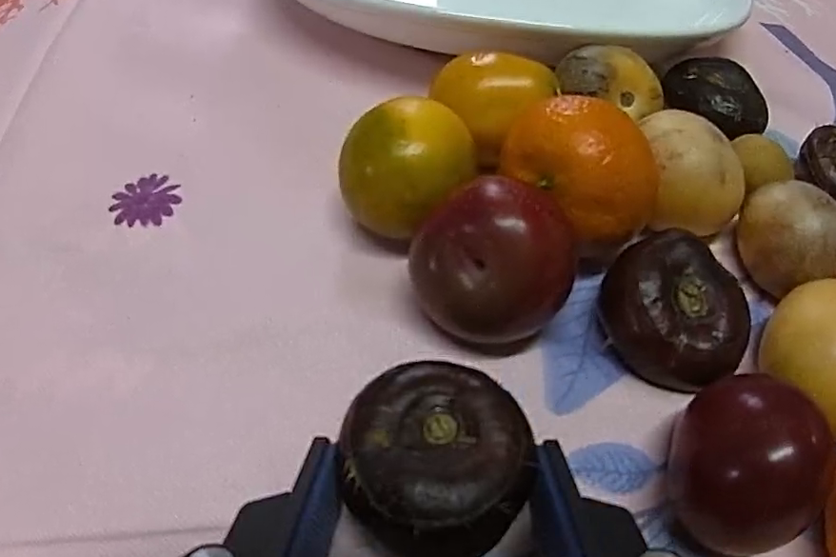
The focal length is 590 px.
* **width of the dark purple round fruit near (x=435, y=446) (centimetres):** 3.8
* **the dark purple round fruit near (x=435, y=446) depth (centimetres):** 10.7
